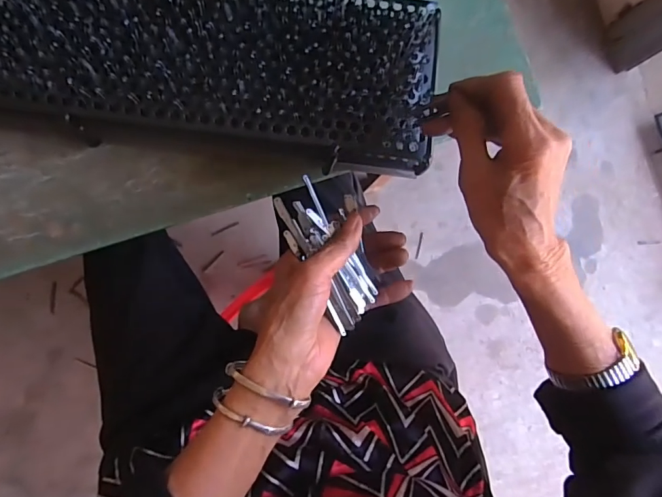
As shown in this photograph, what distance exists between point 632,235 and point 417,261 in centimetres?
61.5

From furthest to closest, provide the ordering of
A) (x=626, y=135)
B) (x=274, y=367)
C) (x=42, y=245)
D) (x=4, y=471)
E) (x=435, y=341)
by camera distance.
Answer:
(x=626, y=135) > (x=4, y=471) > (x=435, y=341) > (x=42, y=245) > (x=274, y=367)

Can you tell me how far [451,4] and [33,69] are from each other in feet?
1.336

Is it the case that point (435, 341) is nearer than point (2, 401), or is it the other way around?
point (435, 341)

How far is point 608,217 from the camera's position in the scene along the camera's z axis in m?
1.174

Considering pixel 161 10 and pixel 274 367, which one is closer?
pixel 274 367

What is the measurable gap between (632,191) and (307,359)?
124.6 cm

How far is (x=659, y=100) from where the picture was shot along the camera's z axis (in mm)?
1315

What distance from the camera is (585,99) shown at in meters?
1.172

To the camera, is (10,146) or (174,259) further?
(174,259)

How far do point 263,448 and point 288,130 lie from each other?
245mm

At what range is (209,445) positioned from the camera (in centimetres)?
28.4

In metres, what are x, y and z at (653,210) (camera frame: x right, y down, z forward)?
(0.886, -0.105, 1.186)

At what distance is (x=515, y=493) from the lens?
3.523 feet

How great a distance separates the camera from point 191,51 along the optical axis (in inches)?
13.49

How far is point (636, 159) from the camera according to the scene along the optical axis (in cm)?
120.4

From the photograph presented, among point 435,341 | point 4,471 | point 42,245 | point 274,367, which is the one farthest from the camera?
point 4,471

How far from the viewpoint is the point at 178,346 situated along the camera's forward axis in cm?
51.3

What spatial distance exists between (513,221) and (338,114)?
16.5cm

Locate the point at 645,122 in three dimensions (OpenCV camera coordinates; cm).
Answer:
(87.8, -35.2, 120.4)

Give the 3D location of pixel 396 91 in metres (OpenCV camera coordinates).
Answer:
(0.055, -0.132, 0.363)

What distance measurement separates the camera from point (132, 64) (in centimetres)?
33.8

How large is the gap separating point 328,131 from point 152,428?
34.3 cm
